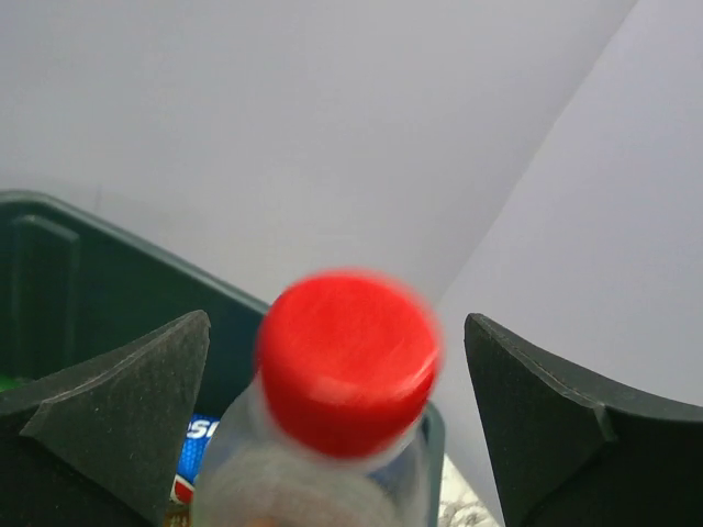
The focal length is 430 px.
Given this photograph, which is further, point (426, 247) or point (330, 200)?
point (426, 247)

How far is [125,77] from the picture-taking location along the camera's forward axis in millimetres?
287

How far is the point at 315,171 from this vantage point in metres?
0.424

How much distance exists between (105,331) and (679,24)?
650 mm

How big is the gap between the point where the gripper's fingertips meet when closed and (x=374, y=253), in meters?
0.413

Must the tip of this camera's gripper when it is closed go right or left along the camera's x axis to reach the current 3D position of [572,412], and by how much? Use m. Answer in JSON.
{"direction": "right", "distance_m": 0.045}

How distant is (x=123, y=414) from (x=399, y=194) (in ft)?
1.462

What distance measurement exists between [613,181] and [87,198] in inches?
22.49

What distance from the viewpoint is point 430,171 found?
512mm

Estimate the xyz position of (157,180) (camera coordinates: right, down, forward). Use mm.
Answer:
(-159, -71, 345)

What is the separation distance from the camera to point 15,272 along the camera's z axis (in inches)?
11.20

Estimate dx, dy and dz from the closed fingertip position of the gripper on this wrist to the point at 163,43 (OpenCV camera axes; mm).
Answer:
(-122, -170, 136)

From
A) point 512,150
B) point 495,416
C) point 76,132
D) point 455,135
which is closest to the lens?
point 495,416

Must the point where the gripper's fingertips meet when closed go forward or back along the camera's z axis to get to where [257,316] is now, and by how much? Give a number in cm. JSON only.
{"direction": "forward", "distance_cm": 12.4}

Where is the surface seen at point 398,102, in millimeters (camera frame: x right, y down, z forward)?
(42, -163, 420)

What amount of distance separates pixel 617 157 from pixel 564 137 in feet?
0.249

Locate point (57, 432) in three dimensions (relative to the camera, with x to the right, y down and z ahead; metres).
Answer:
(-0.052, 0.028, 0.074)

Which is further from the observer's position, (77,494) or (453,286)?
(453,286)

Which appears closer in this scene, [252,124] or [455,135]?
[252,124]

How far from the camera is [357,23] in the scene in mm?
346

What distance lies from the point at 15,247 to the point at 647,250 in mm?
617

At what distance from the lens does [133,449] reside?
9.9 cm

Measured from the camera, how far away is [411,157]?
48.0 cm

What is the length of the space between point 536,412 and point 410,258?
52.4 centimetres

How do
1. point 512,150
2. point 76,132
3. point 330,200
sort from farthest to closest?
point 512,150 → point 330,200 → point 76,132

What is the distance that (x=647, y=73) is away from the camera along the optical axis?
502 millimetres

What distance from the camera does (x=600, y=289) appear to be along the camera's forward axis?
0.553m
